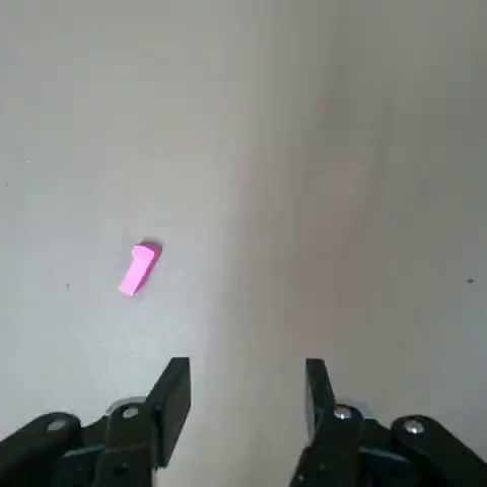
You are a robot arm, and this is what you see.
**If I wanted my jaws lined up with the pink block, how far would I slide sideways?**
3.2 inches to the left.

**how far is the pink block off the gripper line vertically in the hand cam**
1.3 inches up.

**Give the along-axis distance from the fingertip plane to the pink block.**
4.9 inches.

